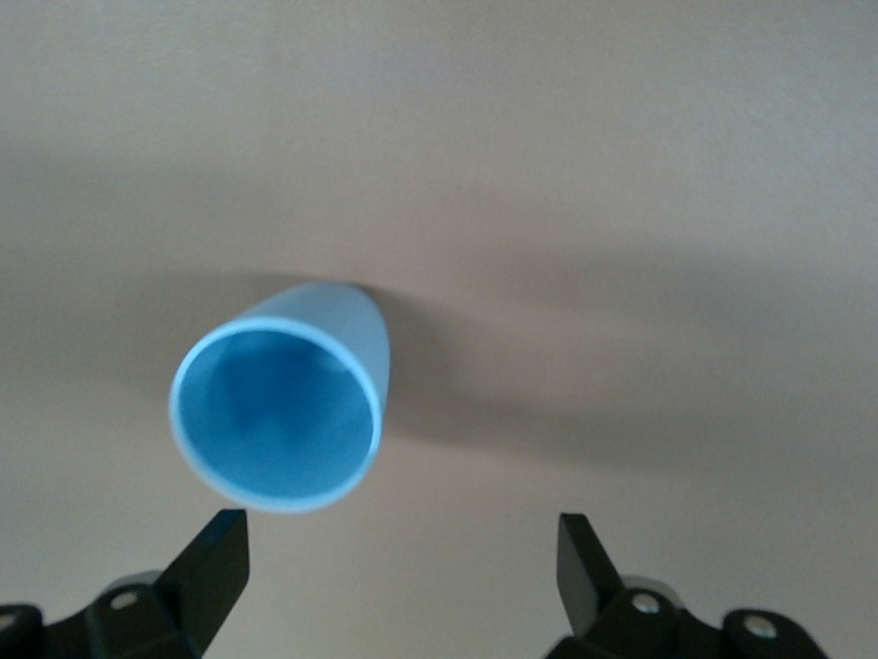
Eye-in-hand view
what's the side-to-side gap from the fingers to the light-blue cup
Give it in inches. 2.8 left
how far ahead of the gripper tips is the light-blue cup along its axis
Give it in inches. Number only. 4.2
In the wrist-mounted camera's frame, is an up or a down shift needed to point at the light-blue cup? up
